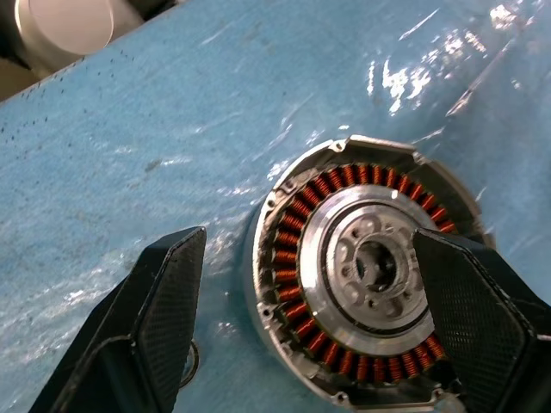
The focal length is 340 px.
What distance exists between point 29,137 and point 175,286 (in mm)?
101

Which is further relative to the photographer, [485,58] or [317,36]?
[485,58]

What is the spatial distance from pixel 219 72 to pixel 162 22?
0.04 meters

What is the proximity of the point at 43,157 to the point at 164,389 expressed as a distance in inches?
4.18

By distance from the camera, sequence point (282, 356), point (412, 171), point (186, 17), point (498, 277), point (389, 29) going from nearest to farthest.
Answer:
point (498, 277) → point (282, 356) → point (412, 171) → point (186, 17) → point (389, 29)

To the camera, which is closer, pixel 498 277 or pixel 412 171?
pixel 498 277

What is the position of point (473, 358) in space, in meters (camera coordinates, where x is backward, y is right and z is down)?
(-0.072, 0.043, 0.032)

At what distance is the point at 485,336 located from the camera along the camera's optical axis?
0.07 metres

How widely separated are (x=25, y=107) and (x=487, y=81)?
0.807ft

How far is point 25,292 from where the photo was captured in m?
0.12

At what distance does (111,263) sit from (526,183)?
22.0cm

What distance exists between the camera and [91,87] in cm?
14.1

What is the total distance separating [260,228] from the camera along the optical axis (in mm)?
118

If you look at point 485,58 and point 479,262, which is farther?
point 485,58

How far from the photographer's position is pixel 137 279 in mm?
69

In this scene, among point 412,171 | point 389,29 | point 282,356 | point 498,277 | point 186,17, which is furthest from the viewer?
point 389,29

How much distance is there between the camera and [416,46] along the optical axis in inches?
7.81

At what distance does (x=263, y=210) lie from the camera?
11.9cm

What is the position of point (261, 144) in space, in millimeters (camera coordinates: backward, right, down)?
(-156, -5, -30)

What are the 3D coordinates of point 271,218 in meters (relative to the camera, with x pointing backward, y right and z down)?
(-0.123, 0.000, 0.003)

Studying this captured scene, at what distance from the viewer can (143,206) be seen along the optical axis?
0.443 ft

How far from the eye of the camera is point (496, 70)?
21.3 centimetres

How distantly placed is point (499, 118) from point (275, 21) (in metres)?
0.14
